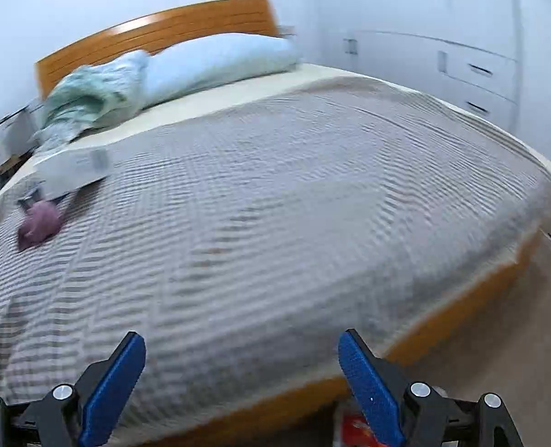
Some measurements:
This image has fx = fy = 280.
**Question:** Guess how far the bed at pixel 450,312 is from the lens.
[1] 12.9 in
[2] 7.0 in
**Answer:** 1

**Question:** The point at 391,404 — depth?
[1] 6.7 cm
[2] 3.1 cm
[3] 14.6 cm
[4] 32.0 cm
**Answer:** 1

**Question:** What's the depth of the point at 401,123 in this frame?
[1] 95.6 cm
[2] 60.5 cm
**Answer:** 2

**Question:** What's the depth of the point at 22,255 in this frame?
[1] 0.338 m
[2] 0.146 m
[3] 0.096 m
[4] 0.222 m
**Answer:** 1

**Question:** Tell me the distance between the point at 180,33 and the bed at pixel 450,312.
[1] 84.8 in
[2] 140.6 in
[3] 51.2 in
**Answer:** 1

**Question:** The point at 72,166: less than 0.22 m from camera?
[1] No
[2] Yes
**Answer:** 1

